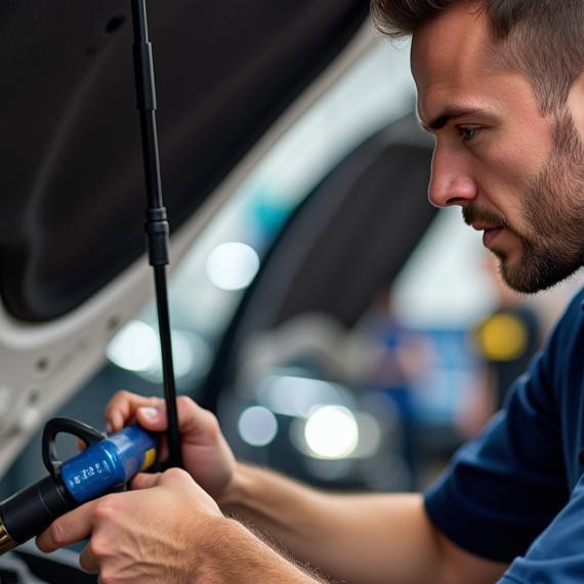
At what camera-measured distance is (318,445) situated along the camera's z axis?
19.4ft

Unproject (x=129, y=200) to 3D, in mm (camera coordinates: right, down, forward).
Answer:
(-204, -115, 1606)

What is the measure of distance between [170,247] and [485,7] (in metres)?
0.65

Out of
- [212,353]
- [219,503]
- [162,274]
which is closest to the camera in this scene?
[162,274]

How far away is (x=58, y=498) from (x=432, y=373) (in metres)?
7.25

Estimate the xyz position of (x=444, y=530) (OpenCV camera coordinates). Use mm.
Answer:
(200, 314, 1621)

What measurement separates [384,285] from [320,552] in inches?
176

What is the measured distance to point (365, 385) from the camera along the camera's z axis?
6.88m

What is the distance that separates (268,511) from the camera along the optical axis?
1.57 metres

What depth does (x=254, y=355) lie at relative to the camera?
502cm

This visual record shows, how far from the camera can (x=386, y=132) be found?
4605mm

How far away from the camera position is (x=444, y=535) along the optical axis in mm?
1631

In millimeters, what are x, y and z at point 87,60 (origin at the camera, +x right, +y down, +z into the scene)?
(-212, -240, 1338)

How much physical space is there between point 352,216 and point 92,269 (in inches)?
142

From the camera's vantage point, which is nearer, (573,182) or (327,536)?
(573,182)

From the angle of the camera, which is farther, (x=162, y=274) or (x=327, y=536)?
(x=327, y=536)

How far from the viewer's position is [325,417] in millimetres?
5960

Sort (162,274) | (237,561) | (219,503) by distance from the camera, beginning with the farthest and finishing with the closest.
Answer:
(219,503) > (162,274) > (237,561)

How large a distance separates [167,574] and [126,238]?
65cm

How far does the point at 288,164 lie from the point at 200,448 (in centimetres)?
825

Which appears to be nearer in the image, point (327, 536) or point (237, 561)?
point (237, 561)

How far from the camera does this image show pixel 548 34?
1.18m

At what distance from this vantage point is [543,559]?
35.9 inches
